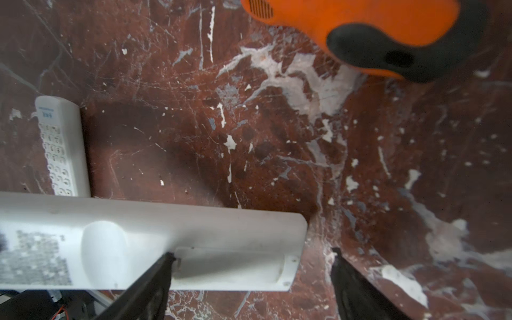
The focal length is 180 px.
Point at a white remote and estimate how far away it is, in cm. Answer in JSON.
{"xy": [57, 111], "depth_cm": 17.8}
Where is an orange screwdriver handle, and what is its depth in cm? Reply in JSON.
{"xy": [408, 39], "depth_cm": 6.4}
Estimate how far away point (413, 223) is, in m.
0.097
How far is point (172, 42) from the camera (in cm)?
13.8
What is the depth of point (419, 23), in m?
0.061
